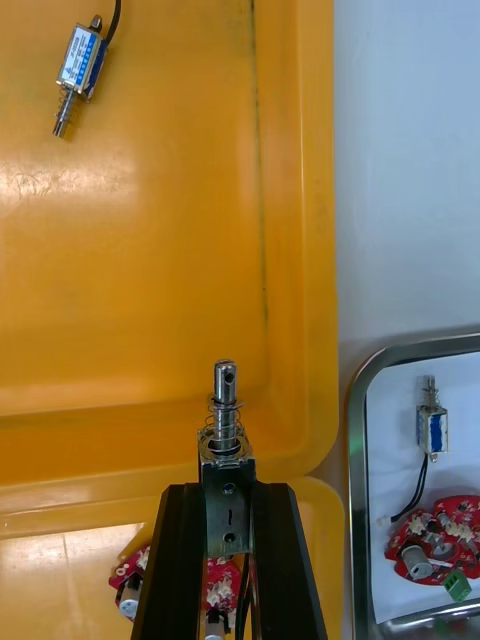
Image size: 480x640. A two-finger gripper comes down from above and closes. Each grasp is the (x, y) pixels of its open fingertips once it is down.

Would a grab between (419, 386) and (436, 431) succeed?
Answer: No

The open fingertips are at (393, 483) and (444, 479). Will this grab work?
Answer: No

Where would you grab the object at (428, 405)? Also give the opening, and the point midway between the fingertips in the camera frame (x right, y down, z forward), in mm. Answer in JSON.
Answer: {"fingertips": [[400, 418], [452, 415]], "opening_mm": 40, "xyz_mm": [136, 74, 271]}

